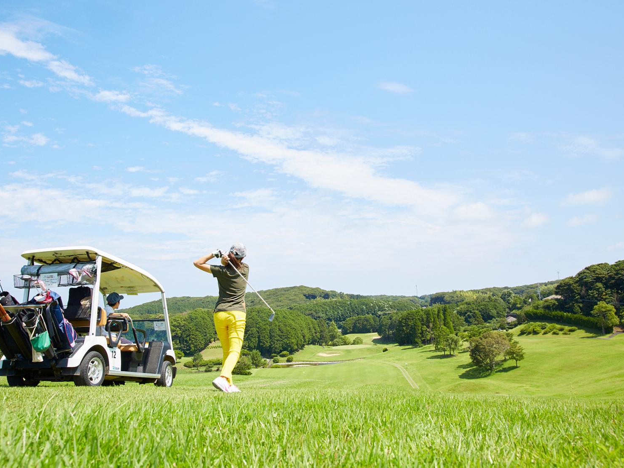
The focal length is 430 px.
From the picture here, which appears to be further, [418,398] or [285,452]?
[418,398]

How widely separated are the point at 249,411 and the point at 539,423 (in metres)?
2.32

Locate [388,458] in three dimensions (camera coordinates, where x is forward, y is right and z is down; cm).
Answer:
(204, 36, 106)

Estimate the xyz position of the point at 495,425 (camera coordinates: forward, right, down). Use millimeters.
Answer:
(3233, 1356, 1422)

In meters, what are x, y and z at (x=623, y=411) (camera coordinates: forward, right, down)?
(4.66, 3.30, 1.88)

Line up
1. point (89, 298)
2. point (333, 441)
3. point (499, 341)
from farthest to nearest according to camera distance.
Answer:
point (499, 341) > point (89, 298) > point (333, 441)

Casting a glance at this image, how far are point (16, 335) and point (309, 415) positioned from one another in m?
7.61

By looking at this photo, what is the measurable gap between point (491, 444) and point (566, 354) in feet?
283

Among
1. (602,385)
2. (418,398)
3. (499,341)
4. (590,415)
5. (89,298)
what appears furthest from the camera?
(499,341)

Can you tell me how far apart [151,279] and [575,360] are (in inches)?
3033

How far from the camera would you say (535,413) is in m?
4.32

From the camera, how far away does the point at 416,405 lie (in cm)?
487

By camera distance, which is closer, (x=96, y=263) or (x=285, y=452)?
(x=285, y=452)

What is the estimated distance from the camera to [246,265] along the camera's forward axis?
343 inches

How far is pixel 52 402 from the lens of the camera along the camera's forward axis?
386 centimetres

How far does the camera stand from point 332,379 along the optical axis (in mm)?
62266

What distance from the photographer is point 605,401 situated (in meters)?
8.01

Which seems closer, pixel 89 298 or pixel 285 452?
pixel 285 452

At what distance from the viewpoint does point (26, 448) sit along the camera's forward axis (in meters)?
1.84

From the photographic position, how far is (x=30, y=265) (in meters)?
9.80

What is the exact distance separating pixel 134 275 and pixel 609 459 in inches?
459

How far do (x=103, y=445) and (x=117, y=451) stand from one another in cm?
10

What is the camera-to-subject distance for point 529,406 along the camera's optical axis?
5.43 metres
